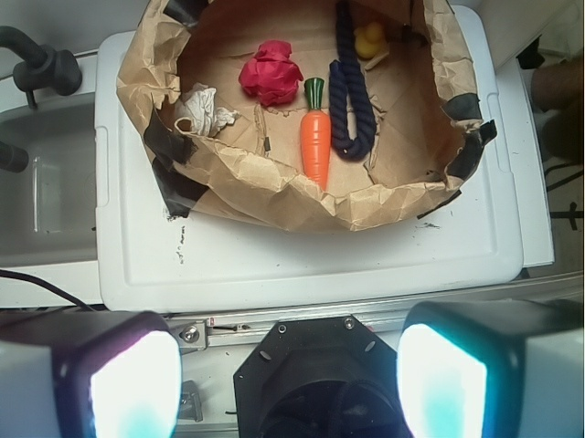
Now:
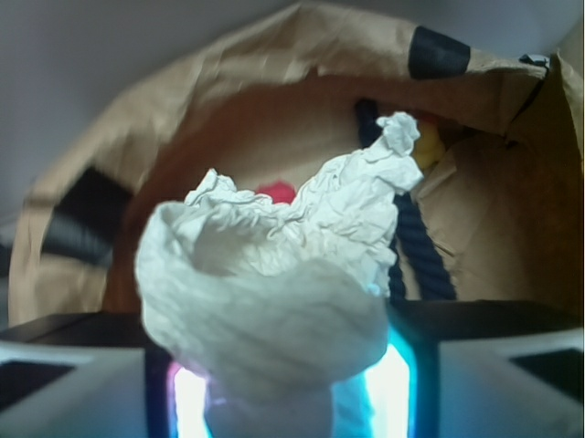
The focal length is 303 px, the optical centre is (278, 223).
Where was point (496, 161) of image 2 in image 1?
[418, 61]
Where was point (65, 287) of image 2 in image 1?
[169, 33]
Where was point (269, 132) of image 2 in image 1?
[281, 14]
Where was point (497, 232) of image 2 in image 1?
[410, 102]
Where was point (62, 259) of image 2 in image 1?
[172, 18]
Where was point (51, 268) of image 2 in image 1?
[166, 20]
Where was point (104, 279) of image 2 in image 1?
[187, 40]
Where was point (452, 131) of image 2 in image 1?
[393, 36]
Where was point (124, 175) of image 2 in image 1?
out of view
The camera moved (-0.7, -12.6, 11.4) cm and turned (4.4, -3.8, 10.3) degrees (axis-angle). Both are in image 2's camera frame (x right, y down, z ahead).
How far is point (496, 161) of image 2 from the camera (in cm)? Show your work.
In image 1: (418, 61)
Lens distortion: too large to triangulate
Depth by eye ≈ 18.1 cm
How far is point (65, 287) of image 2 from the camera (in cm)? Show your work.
In image 1: (169, 33)
Lens distortion: too large to triangulate
Depth by eye ≈ 10.4 cm
